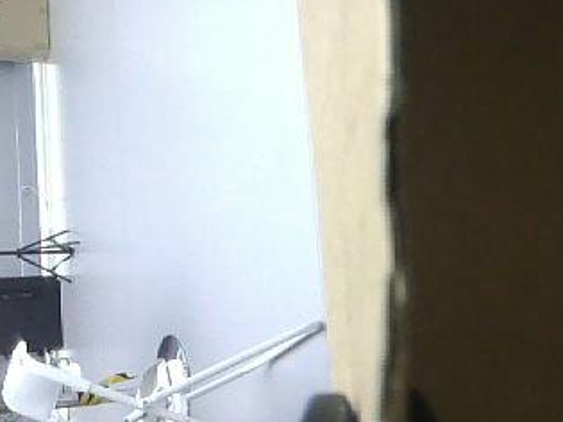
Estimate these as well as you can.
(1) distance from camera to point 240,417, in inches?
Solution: 104 inches
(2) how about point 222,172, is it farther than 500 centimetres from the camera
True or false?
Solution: false
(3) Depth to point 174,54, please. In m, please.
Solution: 3.17 metres
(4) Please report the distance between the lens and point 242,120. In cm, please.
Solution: 265 centimetres
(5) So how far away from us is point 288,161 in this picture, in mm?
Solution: 2378 millimetres
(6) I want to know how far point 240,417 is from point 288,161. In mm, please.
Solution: 807 millimetres
